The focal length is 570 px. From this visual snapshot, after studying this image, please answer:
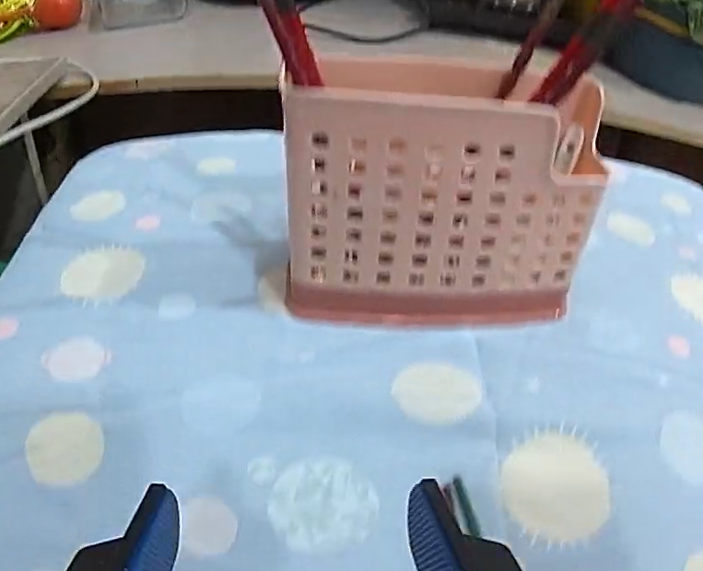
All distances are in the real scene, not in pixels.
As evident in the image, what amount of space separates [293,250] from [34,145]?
45.2 centimetres

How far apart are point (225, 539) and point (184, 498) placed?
29mm

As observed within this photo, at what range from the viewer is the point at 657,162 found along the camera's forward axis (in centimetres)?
75.6

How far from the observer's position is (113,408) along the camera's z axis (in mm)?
280

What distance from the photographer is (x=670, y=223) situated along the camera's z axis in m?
0.474

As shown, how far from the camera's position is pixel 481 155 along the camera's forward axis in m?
0.273

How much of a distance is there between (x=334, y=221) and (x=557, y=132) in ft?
0.414

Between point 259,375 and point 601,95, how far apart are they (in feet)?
0.853

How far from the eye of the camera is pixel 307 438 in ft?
0.909

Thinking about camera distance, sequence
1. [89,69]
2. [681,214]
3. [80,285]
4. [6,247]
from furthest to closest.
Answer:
1. [6,247]
2. [89,69]
3. [681,214]
4. [80,285]

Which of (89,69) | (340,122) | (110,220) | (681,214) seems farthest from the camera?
(89,69)

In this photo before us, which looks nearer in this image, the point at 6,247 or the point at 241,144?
the point at 241,144

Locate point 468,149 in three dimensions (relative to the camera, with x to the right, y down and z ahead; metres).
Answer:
(0.059, -0.069, 0.275)

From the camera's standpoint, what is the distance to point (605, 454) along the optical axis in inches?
10.94

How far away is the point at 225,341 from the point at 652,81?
710 mm

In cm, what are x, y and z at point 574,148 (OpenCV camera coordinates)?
(14.0, -8.7, 32.9)

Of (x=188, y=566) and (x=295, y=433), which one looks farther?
(x=295, y=433)

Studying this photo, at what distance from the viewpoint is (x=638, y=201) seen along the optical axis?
19.49 inches

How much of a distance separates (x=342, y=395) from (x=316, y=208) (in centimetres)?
10.1

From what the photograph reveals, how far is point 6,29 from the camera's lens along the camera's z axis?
67.8 cm

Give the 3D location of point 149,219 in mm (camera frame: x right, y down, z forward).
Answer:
(-153, -53, 414)

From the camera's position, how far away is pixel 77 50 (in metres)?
0.630

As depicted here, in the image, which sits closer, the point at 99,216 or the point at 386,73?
the point at 386,73
